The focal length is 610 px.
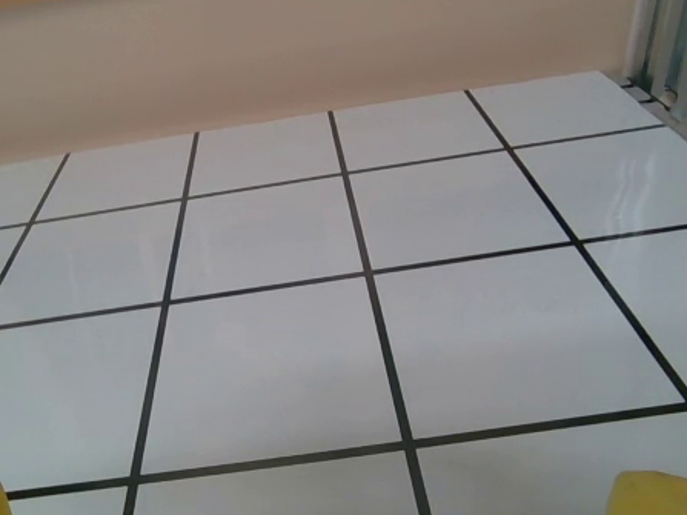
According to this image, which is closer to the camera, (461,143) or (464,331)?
(464,331)

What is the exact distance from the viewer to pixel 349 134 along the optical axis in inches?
16.43

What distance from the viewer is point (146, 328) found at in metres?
0.277

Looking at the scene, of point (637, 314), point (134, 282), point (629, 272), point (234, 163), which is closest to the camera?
point (637, 314)

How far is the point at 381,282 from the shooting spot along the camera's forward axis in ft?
0.944

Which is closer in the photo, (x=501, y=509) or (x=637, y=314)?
(x=501, y=509)

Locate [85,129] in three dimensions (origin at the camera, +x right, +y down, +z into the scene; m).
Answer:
(-0.204, -0.101, 0.467)

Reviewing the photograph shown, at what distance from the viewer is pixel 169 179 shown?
1.295ft

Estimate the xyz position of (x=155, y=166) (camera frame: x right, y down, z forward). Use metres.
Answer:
(-0.129, -0.062, 0.411)

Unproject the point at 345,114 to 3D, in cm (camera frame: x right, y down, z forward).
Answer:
(0.0, -10.3, 44.4)

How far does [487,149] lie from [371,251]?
0.397ft

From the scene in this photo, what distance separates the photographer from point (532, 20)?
46.7cm

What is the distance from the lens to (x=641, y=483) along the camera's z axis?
0.087m

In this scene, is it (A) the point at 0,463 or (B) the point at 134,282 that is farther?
(B) the point at 134,282

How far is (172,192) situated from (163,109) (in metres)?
0.120

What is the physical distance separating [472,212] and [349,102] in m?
0.192

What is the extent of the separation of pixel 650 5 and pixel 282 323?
1.249ft

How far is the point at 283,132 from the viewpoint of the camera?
432 millimetres

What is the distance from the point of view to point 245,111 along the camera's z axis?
18.64 inches

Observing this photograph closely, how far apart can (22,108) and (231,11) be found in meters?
0.180

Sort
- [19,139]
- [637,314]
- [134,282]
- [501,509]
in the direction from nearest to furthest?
[501,509]
[637,314]
[134,282]
[19,139]

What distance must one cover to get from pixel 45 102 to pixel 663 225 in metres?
0.424

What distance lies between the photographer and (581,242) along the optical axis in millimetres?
298
